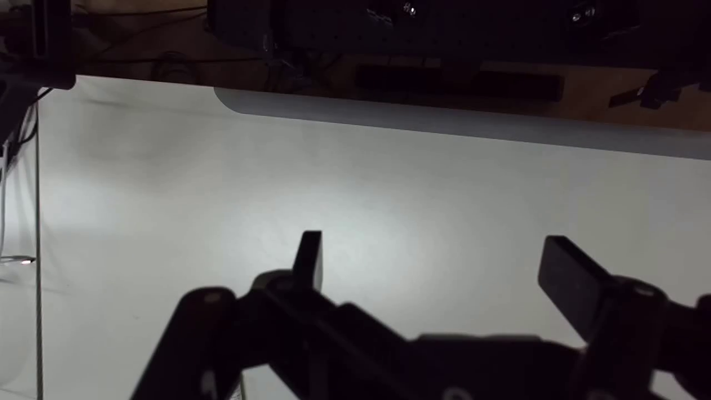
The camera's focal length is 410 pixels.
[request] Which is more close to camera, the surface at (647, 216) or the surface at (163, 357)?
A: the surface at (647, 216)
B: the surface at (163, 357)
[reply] B: the surface at (163, 357)
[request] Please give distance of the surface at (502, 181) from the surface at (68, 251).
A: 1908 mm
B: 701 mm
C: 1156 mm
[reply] B: 701 mm
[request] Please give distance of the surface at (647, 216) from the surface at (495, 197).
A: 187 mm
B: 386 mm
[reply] A: 187 mm
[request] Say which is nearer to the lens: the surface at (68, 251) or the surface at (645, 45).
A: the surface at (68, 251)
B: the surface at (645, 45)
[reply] B: the surface at (645, 45)
